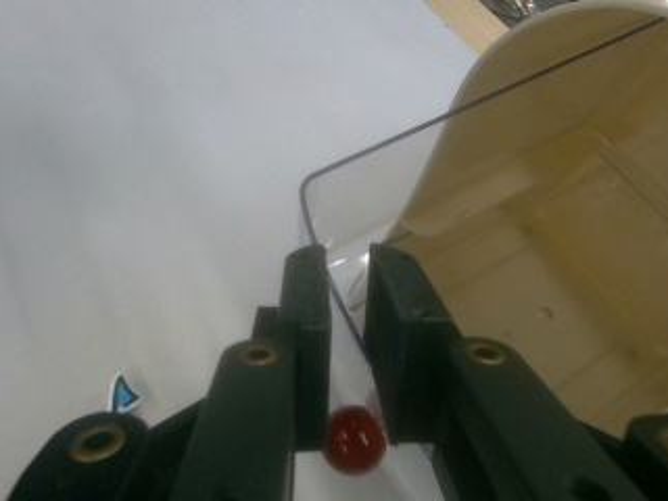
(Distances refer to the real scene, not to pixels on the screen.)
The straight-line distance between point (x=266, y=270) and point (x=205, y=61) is one hundred eighty-nine millimetres.
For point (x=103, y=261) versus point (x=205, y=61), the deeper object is point (x=205, y=61).
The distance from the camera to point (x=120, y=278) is two hundred fifty-five millimetres.
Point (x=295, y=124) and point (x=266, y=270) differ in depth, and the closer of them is point (x=266, y=270).
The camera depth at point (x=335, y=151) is three hundred thirty-six millimetres.
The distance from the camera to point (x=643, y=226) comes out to two hundred fifty-five millimetres.
